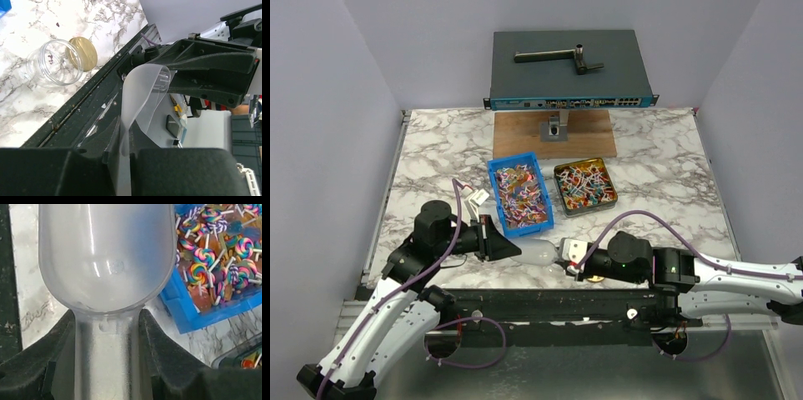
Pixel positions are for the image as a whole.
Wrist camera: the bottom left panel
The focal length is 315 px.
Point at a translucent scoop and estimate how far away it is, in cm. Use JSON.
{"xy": [106, 217], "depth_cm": 13.1}
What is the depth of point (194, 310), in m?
0.356
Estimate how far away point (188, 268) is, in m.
0.386
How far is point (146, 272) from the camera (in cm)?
12.7
